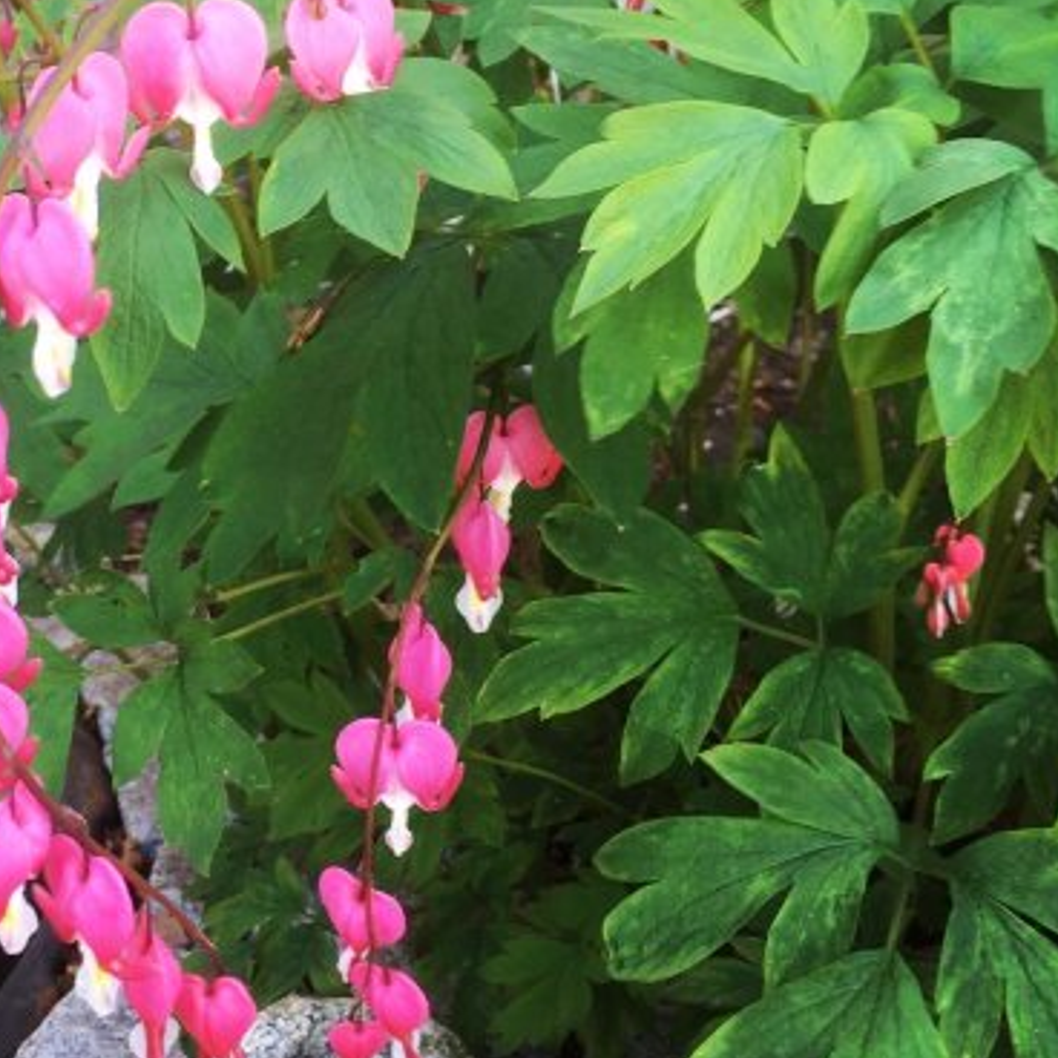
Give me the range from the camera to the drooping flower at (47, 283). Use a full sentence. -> The z-distance from the camera to the drooping flower at (47, 283) is 72.7 cm.
